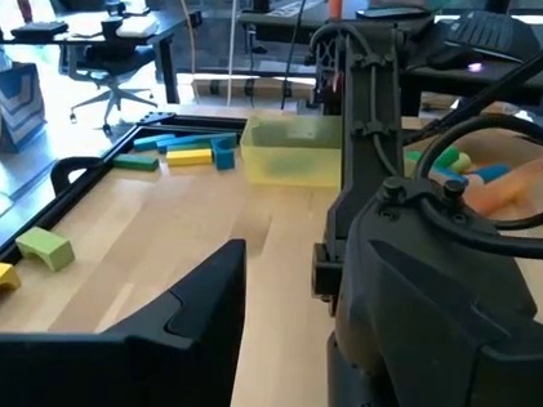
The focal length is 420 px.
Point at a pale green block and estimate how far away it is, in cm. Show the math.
Location: (41, 244)
Endpoints: (21, 235), (71, 261)
Size in the image = sqrt((71 - 21)^2 + (261 - 235)^2) = 56 px
Real size ≈ 6.9 cm
Depth = focal length * real size / size in the image = 420 * 6.9 / 56 = 51.8 cm
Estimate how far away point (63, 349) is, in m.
0.035
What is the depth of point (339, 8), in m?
1.018
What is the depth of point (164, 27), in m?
2.072
